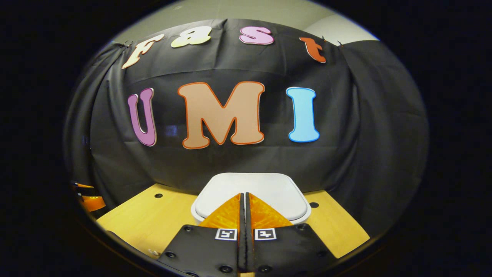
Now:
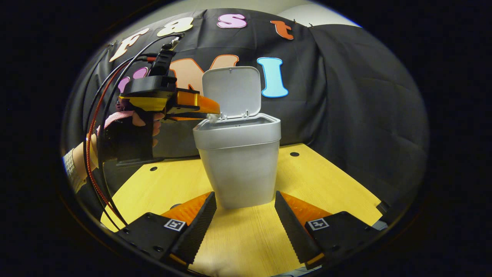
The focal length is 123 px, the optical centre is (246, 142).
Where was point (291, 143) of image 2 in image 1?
[313, 190]
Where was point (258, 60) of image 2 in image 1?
[288, 90]
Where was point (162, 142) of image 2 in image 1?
[171, 172]
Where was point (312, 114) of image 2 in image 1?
[340, 159]
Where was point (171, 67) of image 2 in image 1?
[181, 93]
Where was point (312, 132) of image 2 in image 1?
[337, 179]
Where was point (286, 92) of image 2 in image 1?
[316, 135]
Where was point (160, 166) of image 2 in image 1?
[165, 194]
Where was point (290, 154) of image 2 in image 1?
[309, 205]
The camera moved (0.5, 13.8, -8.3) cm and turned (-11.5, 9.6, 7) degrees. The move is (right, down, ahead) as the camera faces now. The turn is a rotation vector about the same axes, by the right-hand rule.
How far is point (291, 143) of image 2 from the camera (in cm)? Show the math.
Same point in image 1: (313, 190)
Lens distortion: too large to triangulate
Estimated depth ≈ 77.4 cm
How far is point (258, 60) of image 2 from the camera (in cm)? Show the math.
Same point in image 1: (288, 90)
Lens distortion: too large to triangulate
Estimated depth ≈ 53.6 cm
